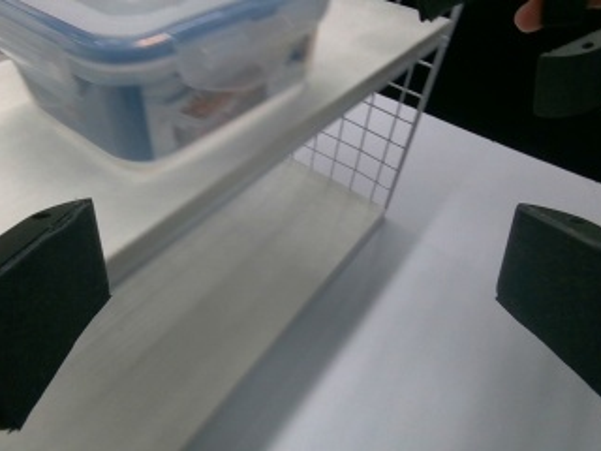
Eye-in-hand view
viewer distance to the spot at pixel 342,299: 14.2 in.
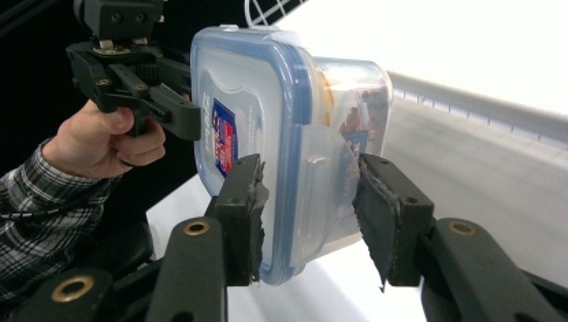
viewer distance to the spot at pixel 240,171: 3.3 in.
